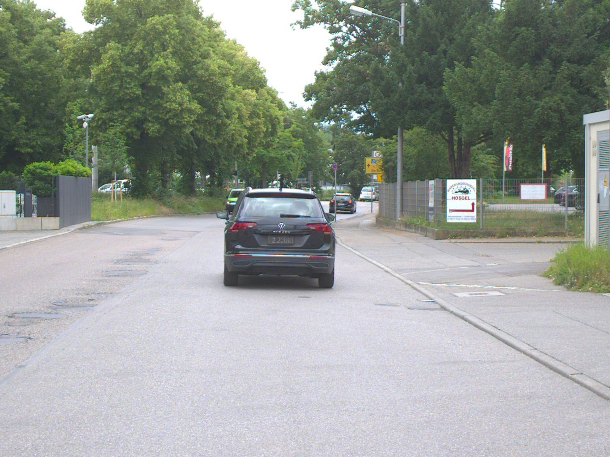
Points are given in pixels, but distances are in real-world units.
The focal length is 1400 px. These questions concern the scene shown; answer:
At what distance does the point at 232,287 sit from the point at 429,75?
94.4ft

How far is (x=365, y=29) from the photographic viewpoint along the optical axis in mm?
62448

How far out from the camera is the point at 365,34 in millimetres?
62879

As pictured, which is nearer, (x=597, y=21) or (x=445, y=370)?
(x=445, y=370)

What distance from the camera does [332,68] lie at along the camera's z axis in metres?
66.8

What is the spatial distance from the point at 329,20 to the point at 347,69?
19.8 feet

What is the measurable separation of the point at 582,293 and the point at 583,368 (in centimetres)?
816

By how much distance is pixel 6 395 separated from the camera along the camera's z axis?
1043 centimetres

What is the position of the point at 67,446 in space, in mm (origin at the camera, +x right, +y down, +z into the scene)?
(-1430, 1306, 8380)

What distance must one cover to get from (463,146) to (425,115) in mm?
3199

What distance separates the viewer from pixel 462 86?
143 feet

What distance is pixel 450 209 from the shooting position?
42.3m

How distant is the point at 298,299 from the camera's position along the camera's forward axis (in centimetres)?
2021

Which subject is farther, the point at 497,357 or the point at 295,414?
the point at 497,357

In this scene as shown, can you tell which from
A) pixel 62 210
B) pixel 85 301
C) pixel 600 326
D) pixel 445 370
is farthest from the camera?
pixel 62 210

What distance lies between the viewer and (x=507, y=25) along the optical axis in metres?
50.9

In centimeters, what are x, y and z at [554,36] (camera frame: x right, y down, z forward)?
(744, -570, 4189)

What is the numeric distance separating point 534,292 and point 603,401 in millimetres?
10650

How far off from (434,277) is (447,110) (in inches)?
966

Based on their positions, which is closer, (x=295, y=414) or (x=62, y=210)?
(x=295, y=414)

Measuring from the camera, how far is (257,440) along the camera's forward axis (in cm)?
884

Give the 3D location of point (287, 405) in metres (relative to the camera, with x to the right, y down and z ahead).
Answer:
(-0.13, 1.29, 10.21)

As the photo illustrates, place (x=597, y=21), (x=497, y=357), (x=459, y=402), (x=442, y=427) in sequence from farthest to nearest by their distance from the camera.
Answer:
(x=597, y=21)
(x=497, y=357)
(x=459, y=402)
(x=442, y=427)
